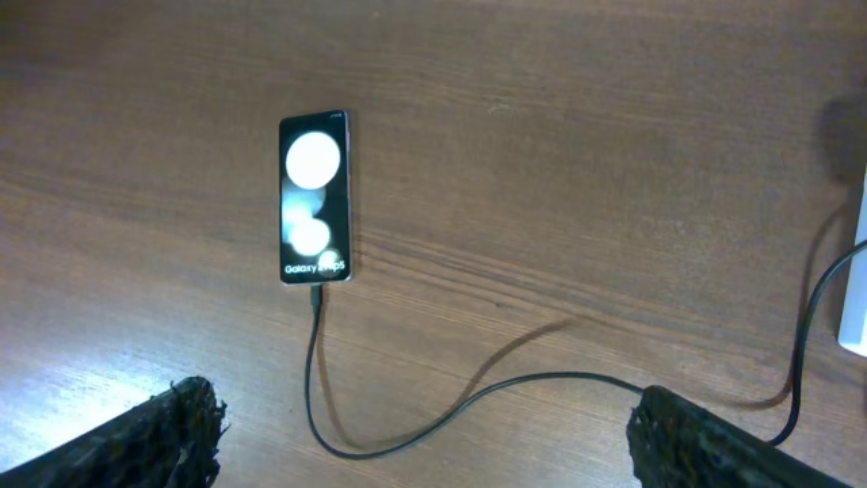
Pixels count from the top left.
- L/R offset from the fingertips to the long thin black charger at x=576, y=374: Right by 4.6 in
- forward TCP travel left to the long thin black charger at x=576, y=374: 8.1 in
- the phone at x=314, y=134 distance (gripper tips): 14.8 in
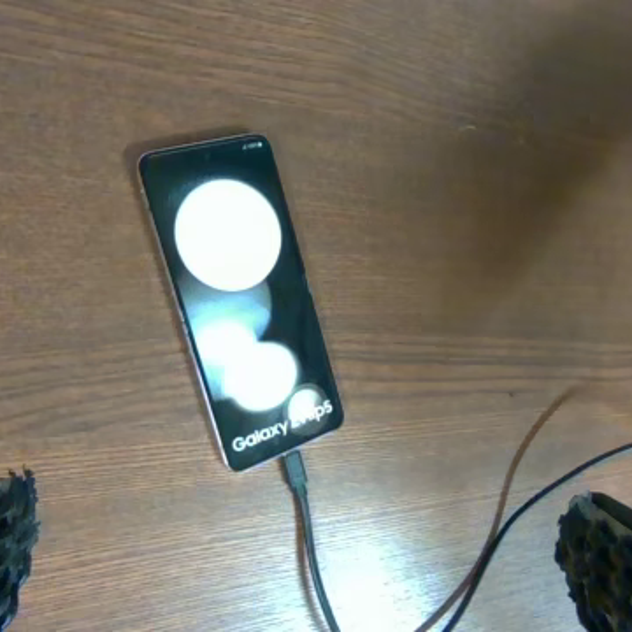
- L/R offset from the fingertips to the phone at x=209, y=181: Left by 2.0 in
- forward TCP travel left to the phone at x=209, y=181: 8.5 in
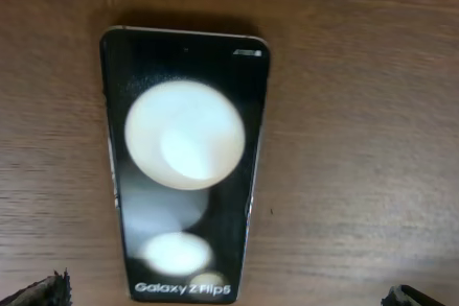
- L/R offset from the fingertips to the phone at x=185, y=78: Left by 0.8 in
- forward TCP travel left to the phone at x=185, y=78: 3.1 in
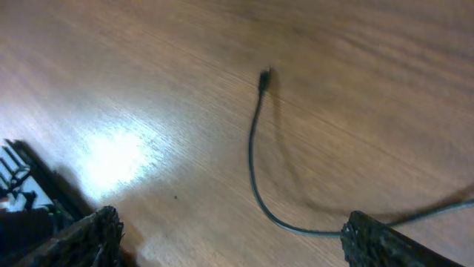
- L/R offset from the fingertips to the long thin black charger at x=453, y=207: Right by 6.3 in
- forward TCP travel left to the long thin black charger at x=453, y=207: 2.6 in
